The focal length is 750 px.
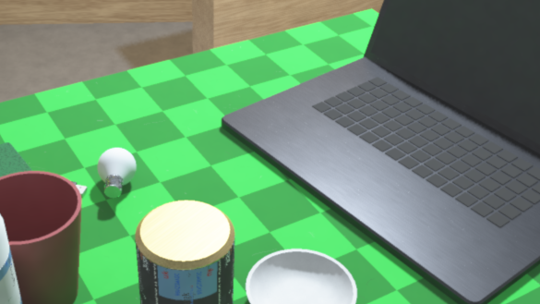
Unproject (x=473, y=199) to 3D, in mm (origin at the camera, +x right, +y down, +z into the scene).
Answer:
(203, 47, 757)

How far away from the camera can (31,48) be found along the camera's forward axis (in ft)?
9.12

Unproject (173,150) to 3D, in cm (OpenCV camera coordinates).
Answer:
(-10.6, -0.2, 82.0)

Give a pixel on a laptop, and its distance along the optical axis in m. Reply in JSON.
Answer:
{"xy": [483, 106], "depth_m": 0.870}

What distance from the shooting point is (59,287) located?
60.3 centimetres

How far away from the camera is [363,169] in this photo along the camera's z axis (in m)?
0.79

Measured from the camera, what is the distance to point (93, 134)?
32.91 inches

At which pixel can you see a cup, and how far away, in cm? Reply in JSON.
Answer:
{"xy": [46, 256], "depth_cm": 56.9}

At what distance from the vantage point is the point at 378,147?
82.0cm

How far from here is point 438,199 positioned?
0.76 metres

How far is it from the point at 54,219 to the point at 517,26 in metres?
0.53

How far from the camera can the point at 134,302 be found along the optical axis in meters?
0.64

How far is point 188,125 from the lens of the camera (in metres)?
0.86

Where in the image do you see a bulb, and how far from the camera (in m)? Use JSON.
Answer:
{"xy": [115, 170], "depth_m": 0.738}
